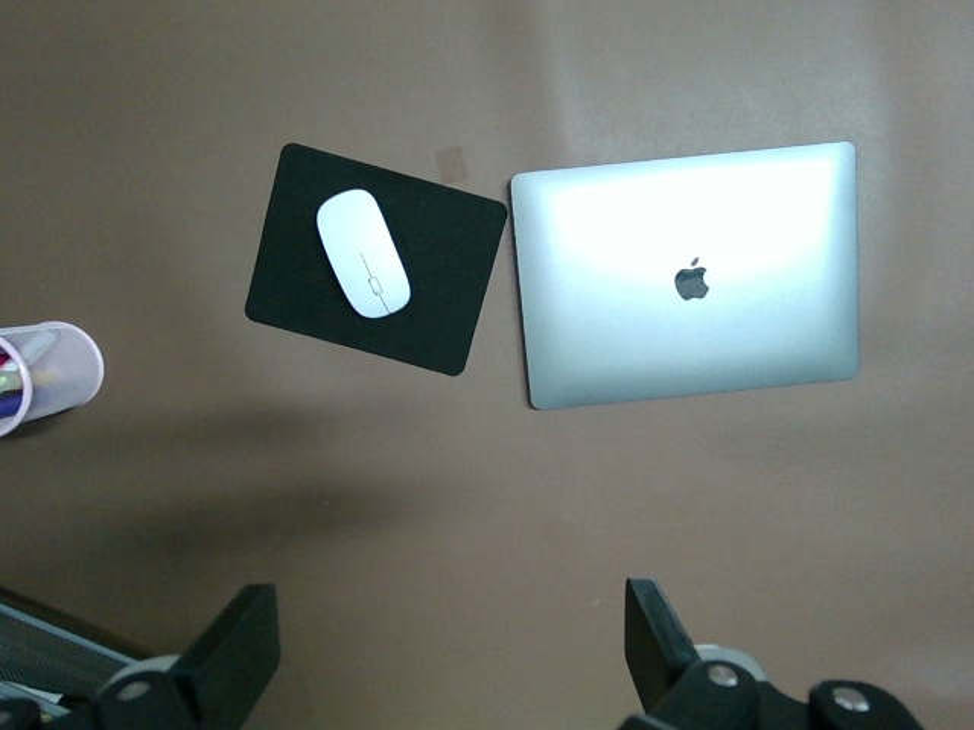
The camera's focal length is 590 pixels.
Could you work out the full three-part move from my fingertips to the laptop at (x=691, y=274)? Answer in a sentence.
My fingers reach the laptop at (x=691, y=274) once I move 18.8 centimetres right, 11.7 centimetres up and 37.3 centimetres forward.
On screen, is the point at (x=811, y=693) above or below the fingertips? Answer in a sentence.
In the photo, the point at (x=811, y=693) is below the fingertips.
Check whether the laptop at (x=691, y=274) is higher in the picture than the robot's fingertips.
Yes.
